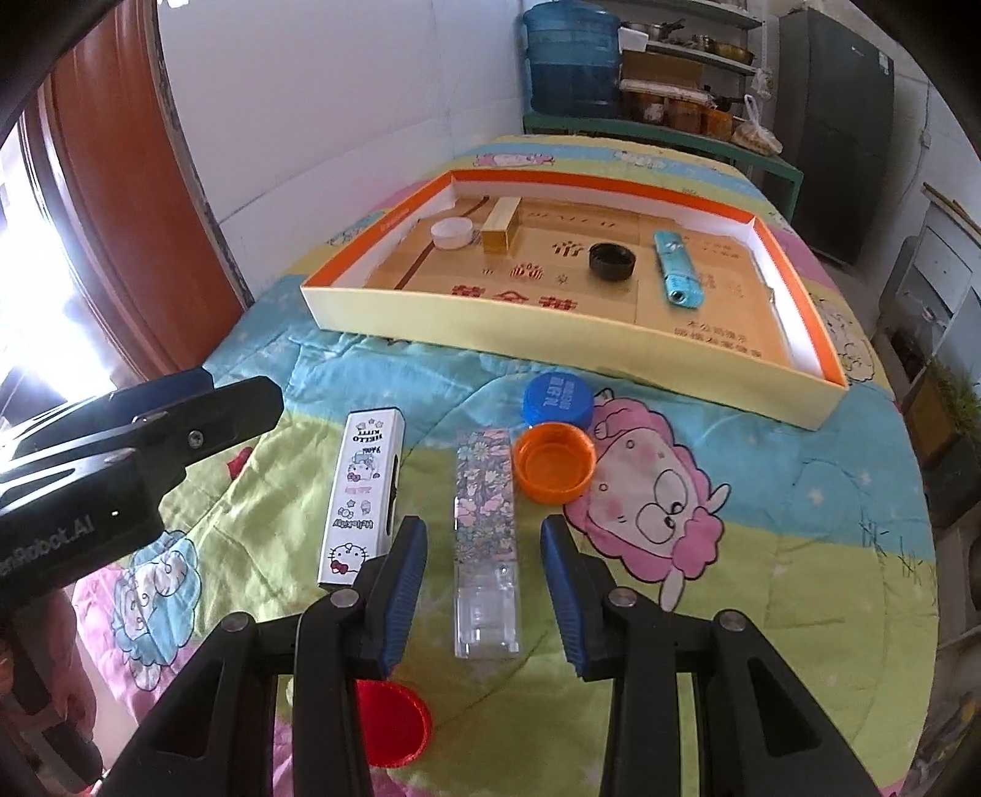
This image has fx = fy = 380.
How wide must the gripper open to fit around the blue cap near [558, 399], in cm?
3.0 cm
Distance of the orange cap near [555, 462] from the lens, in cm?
14.2 cm
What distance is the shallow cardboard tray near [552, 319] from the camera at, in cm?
15.5 cm
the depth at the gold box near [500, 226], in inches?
9.0 in
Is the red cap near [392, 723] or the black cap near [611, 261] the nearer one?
the red cap
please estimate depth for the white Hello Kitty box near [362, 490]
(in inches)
5.4 in
